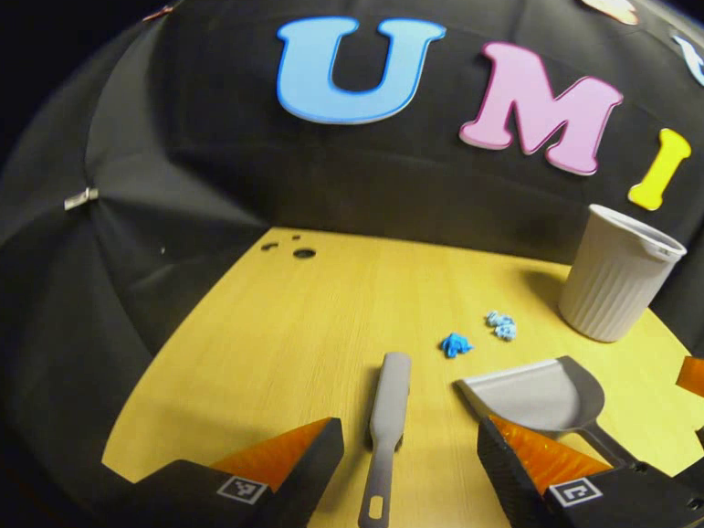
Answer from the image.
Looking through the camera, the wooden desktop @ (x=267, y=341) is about 41.2 centimetres away.
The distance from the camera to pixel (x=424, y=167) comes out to 59.6 centimetres.
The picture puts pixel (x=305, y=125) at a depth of 56.8 centimetres.
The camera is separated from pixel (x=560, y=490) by 4.8 centimetres.
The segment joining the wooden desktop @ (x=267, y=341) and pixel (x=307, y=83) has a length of 54.7 centimetres.
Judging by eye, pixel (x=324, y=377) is 35.3 centimetres from the camera.
